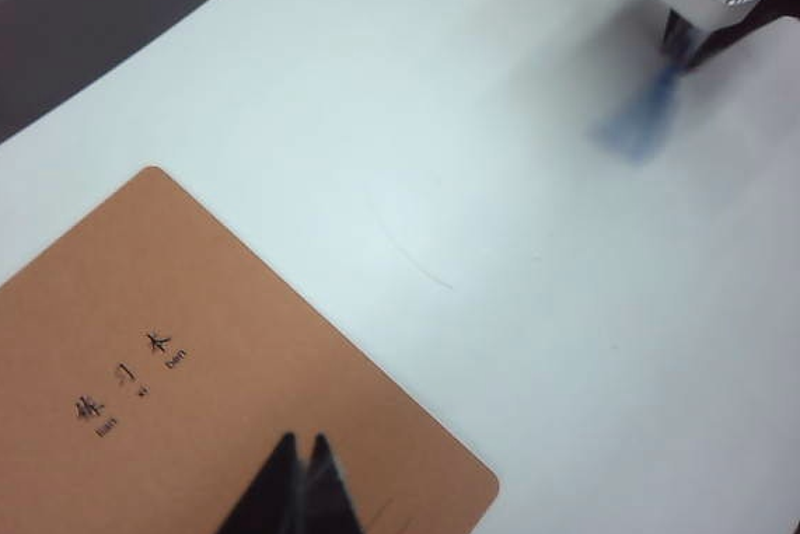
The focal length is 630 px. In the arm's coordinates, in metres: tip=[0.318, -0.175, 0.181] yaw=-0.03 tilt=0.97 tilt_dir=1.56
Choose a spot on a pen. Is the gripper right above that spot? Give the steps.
Pen: pixel (639, 119)
Spot straight below the gripper: (348, 502)
Error right in the picture ≈ 0.173 m
Error up in the picture ≈ 0.219 m
Picture right, in the arm's axes = (cos(yaw), sin(yaw)) = (cos(-0.03), sin(-0.03)) = (1.000, -0.030)
Picture up, in the arm's axes = (-sin(yaw), cos(yaw)) = (0.030, 1.000)
Move = error right × picture right + error up × picture up = 0.173 × (1.000, -0.030) + 0.219 × (0.030, 1.000) = (0.180, 0.214) m
Target = tip + move = (0.318, -0.175) + (0.180, 0.214) = (0.498, 0.039) m
Distance to move = √(0.180² + 0.214²) = 0.280 m
Lined up (within 0.02 m)? 0.280 ≥ 0.02, so no
